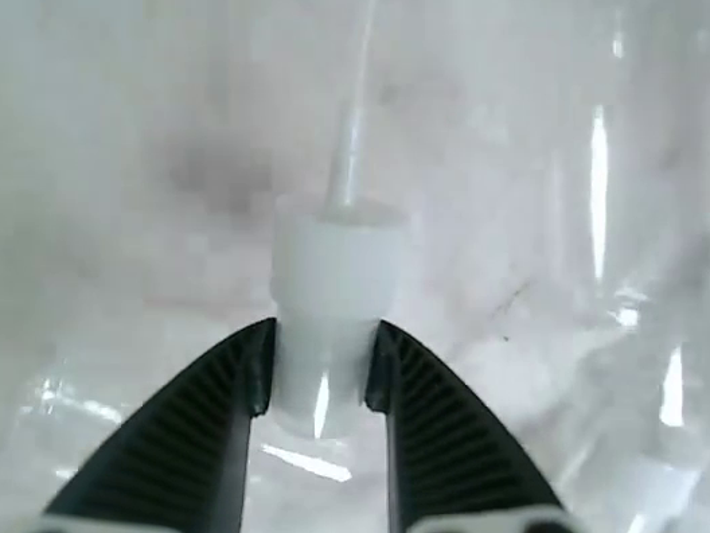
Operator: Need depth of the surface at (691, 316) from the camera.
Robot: roughly 15.7 centimetres
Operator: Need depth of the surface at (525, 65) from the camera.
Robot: roughly 13.6 centimetres
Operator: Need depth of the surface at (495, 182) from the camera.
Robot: roughly 14.4 centimetres
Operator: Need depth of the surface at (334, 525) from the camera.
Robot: roughly 16.8 centimetres
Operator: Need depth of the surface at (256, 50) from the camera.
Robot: roughly 13.1 centimetres
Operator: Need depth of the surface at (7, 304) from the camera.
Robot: roughly 14.4 centimetres
